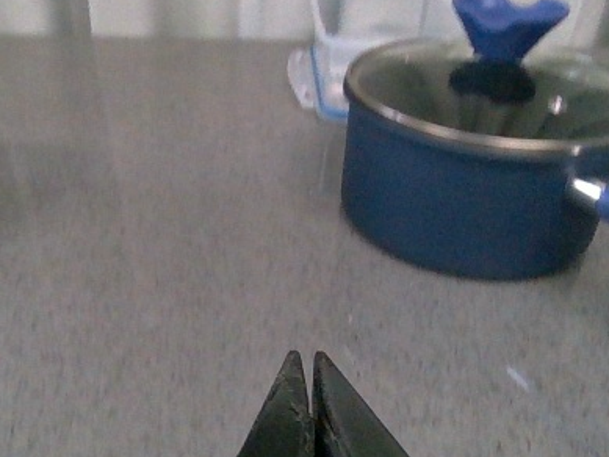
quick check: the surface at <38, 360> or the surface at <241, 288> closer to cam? surface at <38, 360>
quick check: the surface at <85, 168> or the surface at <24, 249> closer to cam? surface at <24, 249>
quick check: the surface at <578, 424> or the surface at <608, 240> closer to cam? surface at <578, 424>
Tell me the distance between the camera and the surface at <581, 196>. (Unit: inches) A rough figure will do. 13
